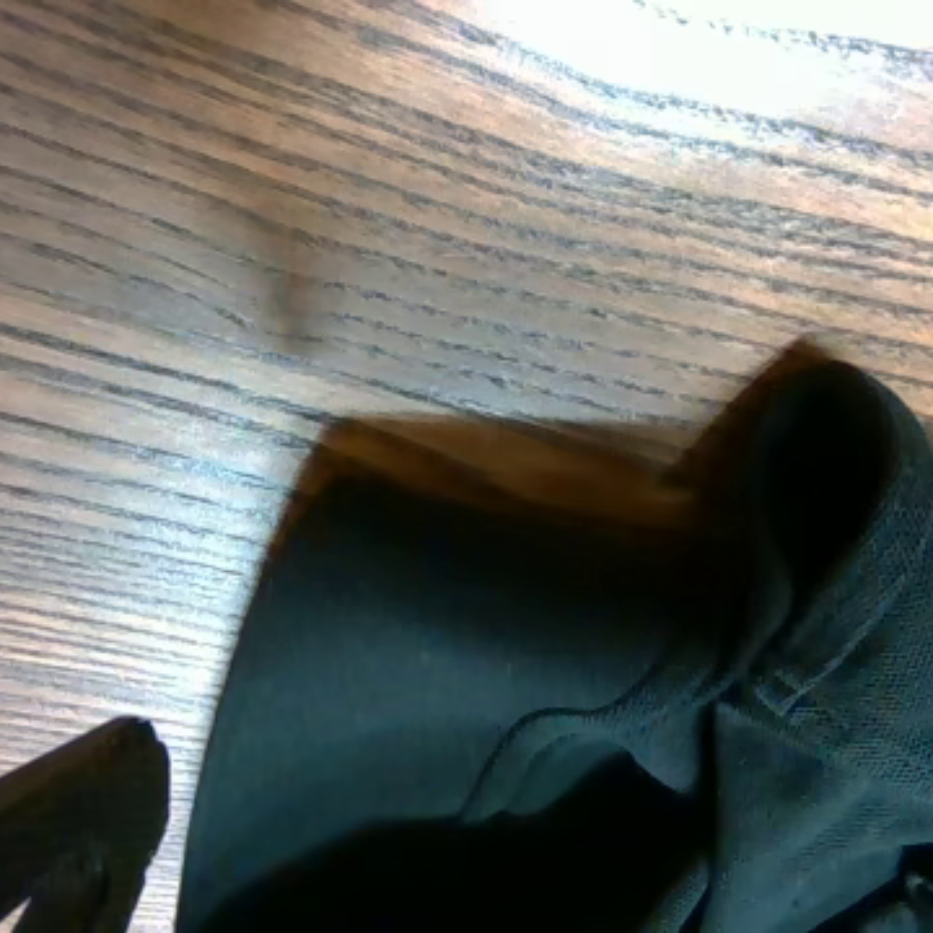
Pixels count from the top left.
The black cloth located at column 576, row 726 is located 2.1 inches from the end effector's fingertips.
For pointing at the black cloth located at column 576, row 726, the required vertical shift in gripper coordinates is down.
